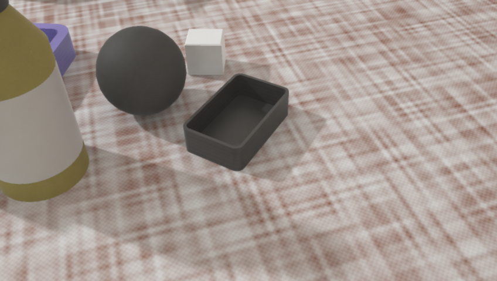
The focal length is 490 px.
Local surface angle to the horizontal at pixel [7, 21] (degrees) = 61
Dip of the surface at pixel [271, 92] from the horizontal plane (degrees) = 90
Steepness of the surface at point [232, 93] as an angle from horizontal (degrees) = 90
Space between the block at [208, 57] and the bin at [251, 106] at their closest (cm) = 2.6
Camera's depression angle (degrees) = 43
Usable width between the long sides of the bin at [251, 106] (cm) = 3.7
